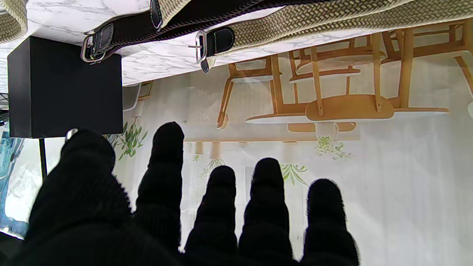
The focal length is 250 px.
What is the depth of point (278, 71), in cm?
65.9
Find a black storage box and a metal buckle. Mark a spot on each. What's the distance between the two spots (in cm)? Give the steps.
Black storage box: at (63, 89), depth ≈ 37.7 cm
Metal buckle: at (201, 45), depth ≈ 36.0 cm
Gap across the image ≈ 21.9 cm
Depth gap = 37.7 − 36.0 = 1.7 cm
Straight-line distance = √(gap across the image² + depth gap²) = √(21.9² + 1.7²) = 22.0 cm
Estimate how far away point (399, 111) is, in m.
0.529
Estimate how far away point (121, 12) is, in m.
0.288
